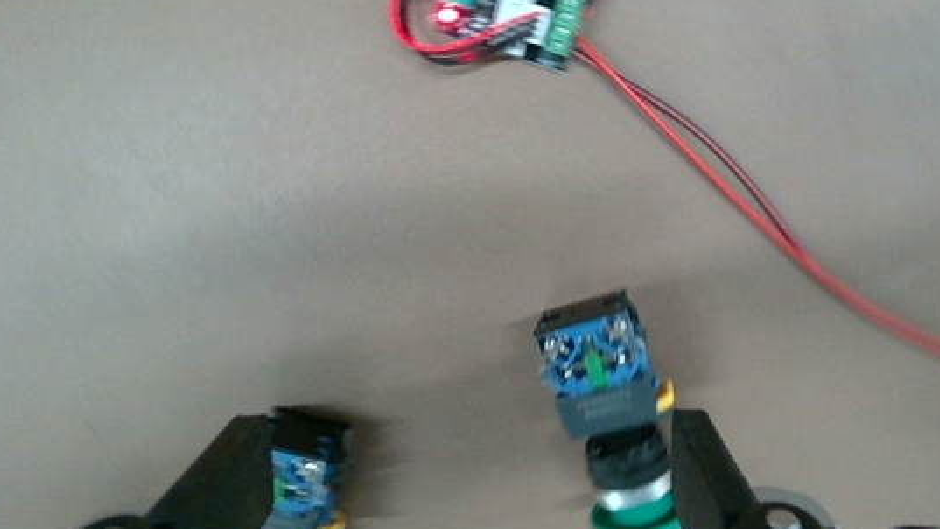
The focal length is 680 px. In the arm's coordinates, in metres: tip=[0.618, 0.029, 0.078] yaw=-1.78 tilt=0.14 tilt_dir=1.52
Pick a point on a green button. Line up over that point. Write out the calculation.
Green button: pixel (606, 417)
Going straight down, the gripper lands at: (524, 311)
Offset right in the picture ~ 0.031 m
Offset up in the picture ~ -0.027 m
Picture right, in the arm's axes = (cos(yaw), sin(yaw)) = (cos(-1.78), sin(-1.78)) = (-0.208, -0.978)
Picture up, in the arm's axes = (-sin(yaw), cos(yaw)) = (0.978, -0.208)
Move = offset right * picture right + offset up * picture up = 0.031 * (-0.208, -0.978) + (-0.027) * (0.978, -0.208) = (-0.033, -0.025) m
Goal = tip + move = (0.618, 0.029) + (-0.033, -0.025) = (0.585, 0.004) m
Distance to move = sqrt((-0.033)**2 + (-0.025)**2) = 0.041 m
Lined up already (within 0.02 m)? 0.041 >= 0.02, so no
